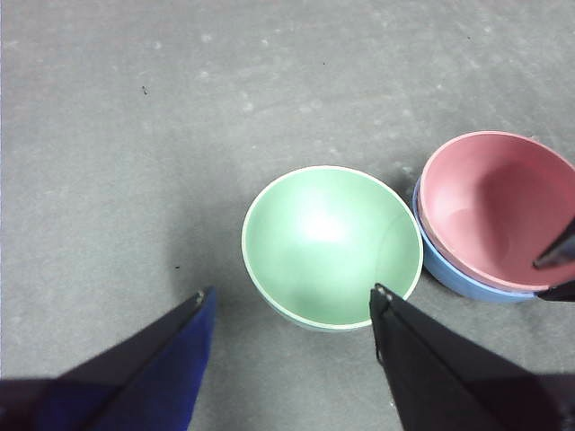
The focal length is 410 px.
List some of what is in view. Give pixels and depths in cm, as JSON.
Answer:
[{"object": "red bowl", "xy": [493, 206], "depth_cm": 42.5}]

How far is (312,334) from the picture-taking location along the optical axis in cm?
37.3

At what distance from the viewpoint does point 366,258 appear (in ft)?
1.293

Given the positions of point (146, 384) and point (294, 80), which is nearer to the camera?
point (146, 384)

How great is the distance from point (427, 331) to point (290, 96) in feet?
1.542

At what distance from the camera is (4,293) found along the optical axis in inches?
14.96

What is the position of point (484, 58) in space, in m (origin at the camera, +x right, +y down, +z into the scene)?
(0.269, -0.223, 0.580)

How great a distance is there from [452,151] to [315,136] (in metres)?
0.169

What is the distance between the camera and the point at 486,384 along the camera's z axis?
2.79 inches

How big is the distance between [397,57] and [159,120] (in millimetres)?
336

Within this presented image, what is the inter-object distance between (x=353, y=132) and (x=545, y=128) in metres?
0.243

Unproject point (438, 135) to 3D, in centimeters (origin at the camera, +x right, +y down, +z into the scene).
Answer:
(17.8, -10.0, 50.3)

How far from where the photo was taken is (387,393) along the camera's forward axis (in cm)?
34.9

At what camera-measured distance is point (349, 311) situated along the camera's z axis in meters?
0.342

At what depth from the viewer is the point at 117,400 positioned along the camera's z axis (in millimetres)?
73

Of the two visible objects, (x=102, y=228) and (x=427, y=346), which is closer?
(x=427, y=346)

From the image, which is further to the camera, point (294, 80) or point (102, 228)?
point (294, 80)

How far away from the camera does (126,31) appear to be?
58.1cm
